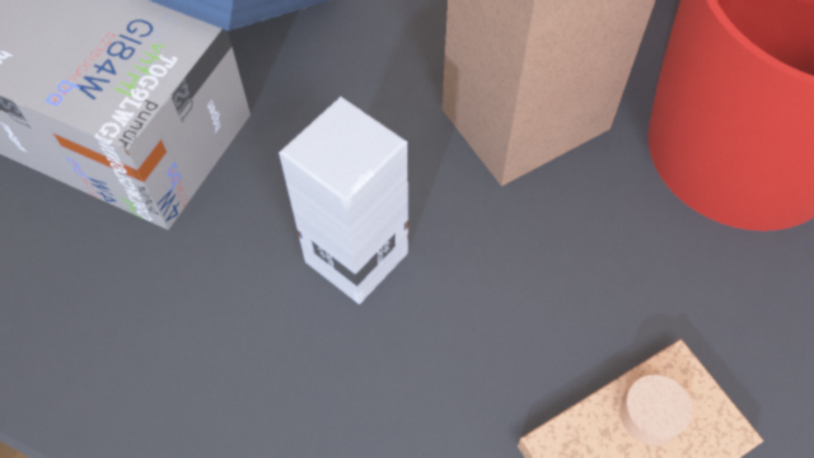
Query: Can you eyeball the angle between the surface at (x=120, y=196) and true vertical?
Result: 0°.
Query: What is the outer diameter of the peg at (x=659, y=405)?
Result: 0.8 inches.
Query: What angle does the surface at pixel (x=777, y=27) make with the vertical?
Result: 6°.
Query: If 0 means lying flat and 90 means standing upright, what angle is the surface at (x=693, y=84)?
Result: 87°.
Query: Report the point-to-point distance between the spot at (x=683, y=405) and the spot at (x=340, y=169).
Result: 5.2 inches.
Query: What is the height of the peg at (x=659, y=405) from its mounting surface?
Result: 0.4 inches.
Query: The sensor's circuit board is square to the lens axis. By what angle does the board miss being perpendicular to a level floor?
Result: 61°.
